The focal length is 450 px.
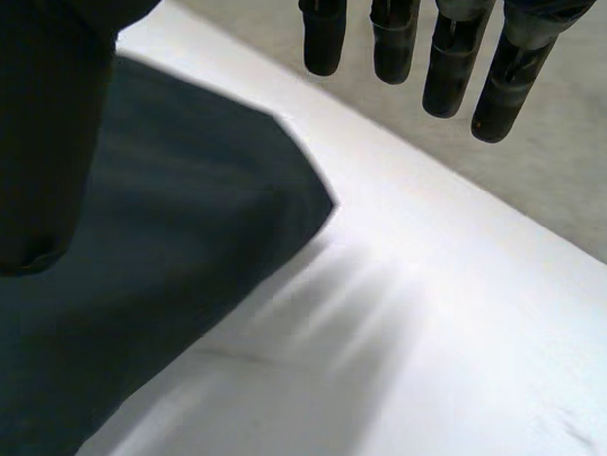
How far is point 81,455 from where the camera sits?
5.96 inches

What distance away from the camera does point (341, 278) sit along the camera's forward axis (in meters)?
0.297

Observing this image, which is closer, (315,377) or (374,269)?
(315,377)

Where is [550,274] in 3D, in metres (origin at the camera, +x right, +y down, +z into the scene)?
(0.256, 0.049, 0.456)

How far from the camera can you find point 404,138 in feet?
2.145

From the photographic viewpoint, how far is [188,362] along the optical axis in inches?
7.81

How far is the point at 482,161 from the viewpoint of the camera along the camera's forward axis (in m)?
0.610

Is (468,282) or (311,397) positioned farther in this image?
(468,282)

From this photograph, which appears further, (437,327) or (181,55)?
(181,55)

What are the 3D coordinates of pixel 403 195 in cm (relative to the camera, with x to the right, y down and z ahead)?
(10.4, -3.3, 46.6)

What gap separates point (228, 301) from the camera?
0.757ft

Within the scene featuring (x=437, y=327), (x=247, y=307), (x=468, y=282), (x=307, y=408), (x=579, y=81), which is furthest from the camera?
(x=579, y=81)

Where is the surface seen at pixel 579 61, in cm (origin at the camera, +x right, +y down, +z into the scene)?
(32.6, -19.7, 52.5)

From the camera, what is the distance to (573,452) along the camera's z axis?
24.8cm

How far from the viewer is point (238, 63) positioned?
24.66 inches

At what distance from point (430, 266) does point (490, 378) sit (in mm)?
109

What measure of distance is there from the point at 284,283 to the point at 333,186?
164 millimetres

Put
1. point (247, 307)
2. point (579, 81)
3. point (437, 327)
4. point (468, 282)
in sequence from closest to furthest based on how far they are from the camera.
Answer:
point (247, 307) → point (437, 327) → point (468, 282) → point (579, 81)

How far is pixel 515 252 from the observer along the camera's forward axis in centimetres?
46.7

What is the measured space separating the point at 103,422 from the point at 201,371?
0.045 metres

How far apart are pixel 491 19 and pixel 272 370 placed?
540mm

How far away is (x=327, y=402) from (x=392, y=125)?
1.703 feet

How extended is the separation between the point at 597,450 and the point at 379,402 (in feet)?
0.484
